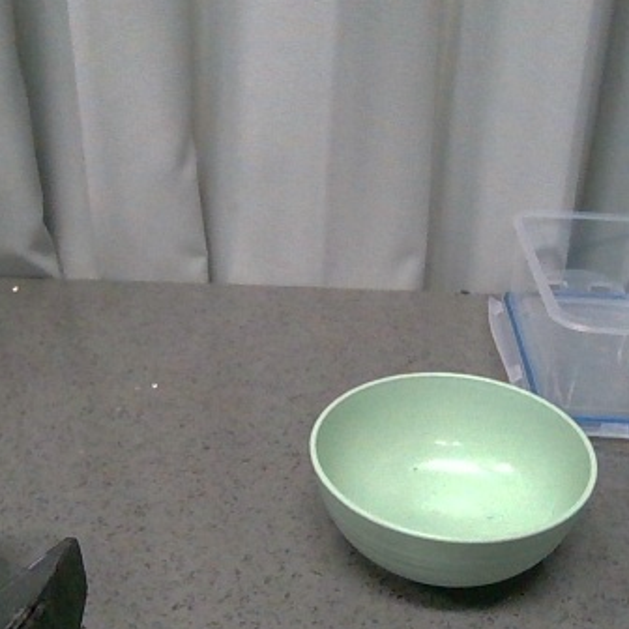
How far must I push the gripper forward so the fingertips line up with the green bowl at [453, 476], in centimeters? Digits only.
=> 25.9
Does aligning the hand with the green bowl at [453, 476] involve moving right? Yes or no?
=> Yes
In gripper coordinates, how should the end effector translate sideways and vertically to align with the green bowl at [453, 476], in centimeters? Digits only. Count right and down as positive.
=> [6.8, 17.8]
